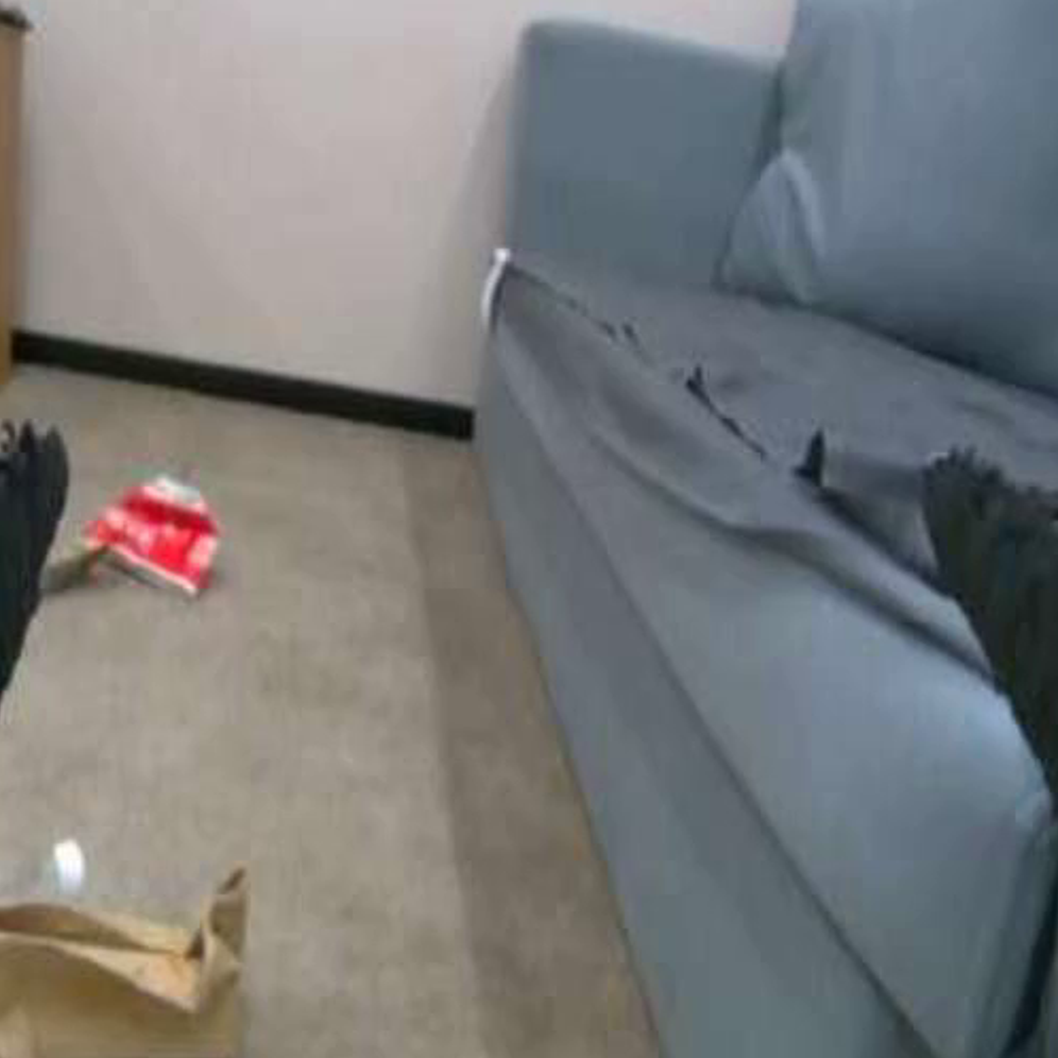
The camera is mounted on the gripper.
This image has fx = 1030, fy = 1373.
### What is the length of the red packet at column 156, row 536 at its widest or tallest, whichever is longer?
14.7 cm

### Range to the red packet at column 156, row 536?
120.5 cm

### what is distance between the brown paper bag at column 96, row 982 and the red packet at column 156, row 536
63.5 cm

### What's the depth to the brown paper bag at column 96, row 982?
60.3 cm

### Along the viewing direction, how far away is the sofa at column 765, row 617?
53.7 cm

